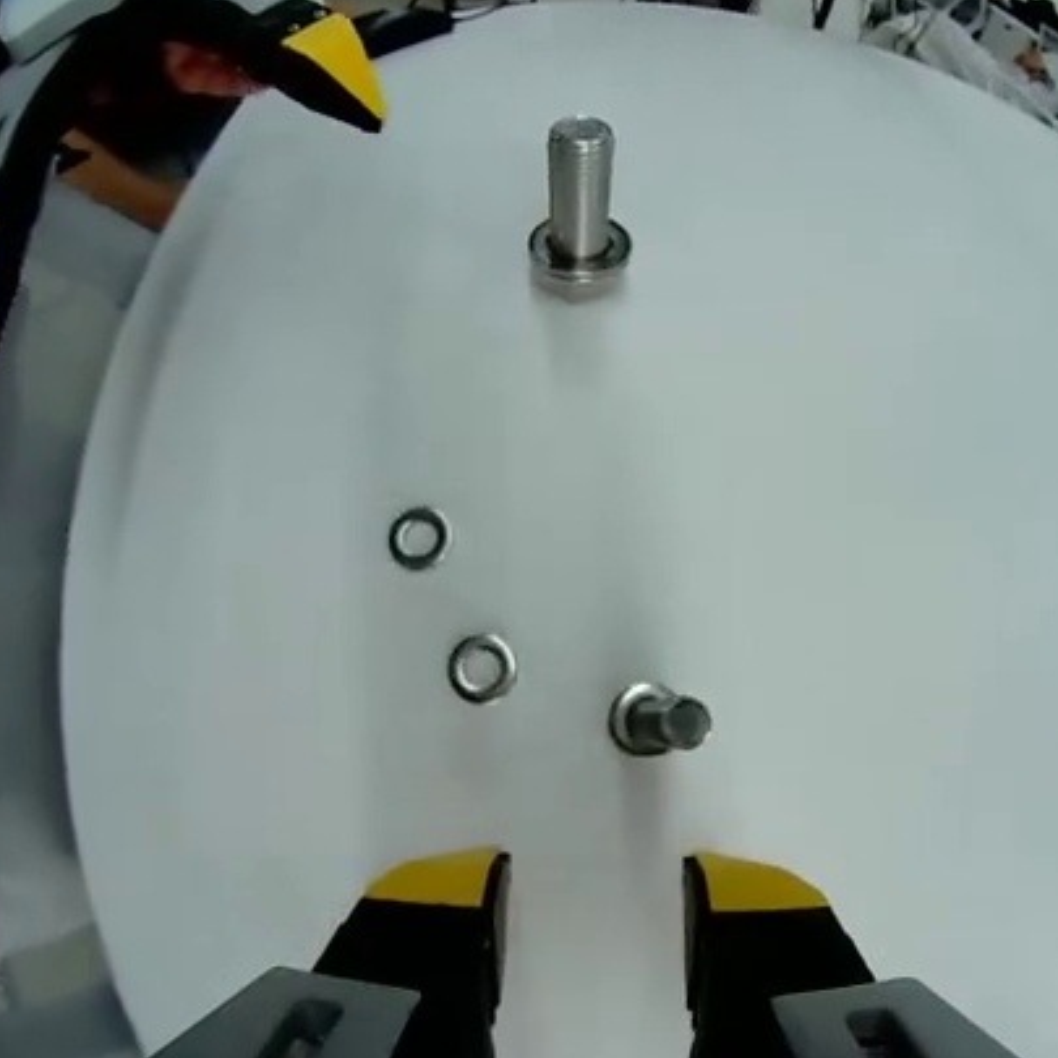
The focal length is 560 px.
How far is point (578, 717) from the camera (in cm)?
15.0
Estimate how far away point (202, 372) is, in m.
0.17
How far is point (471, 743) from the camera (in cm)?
14.8
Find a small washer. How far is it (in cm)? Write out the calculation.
Location: (487, 643)
Edge pixels: (450, 667), (515, 667)
Size in pixels = 515 - 450 = 65 px
Physical size: about 1.8 cm
Distance from the camera = focal length * physical size / size in pixels = 560 * 1.8 / 65 = 15.5 cm
